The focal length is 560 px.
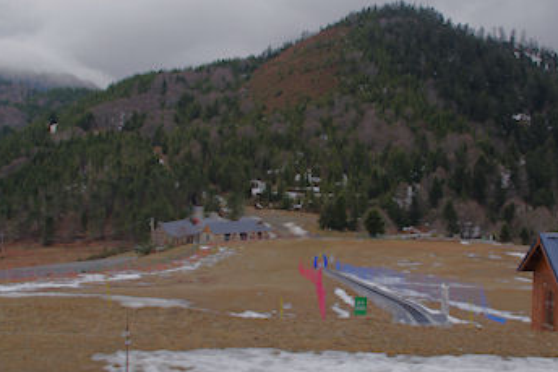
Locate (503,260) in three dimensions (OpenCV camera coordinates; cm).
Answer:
(2836, 951, 6778)

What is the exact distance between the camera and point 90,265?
231ft

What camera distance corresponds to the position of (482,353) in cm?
1504

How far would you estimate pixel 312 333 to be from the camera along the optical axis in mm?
17819

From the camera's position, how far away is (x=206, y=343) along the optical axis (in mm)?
16263

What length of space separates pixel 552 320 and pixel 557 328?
31.1 inches

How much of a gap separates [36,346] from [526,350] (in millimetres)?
13442

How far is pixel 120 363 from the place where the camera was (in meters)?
13.7

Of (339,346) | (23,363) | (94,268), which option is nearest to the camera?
(23,363)

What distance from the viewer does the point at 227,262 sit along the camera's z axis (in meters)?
65.9

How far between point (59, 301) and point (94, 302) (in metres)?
1.55

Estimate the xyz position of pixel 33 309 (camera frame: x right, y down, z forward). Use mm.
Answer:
(-9219, 4710, 21757)

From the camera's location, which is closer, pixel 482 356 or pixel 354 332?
pixel 482 356

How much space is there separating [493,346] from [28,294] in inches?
875

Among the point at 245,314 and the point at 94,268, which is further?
the point at 94,268

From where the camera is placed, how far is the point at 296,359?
565 inches

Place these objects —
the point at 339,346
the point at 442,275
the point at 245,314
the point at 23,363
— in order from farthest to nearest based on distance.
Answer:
1. the point at 442,275
2. the point at 245,314
3. the point at 339,346
4. the point at 23,363

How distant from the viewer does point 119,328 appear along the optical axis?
18.6 meters

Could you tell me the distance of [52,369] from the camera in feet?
42.2

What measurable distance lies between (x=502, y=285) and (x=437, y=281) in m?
5.62

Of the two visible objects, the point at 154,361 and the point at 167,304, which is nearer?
the point at 154,361

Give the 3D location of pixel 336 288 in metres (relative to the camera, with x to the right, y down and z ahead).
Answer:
(4.37, 7.75, 41.35)

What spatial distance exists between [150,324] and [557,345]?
13205mm
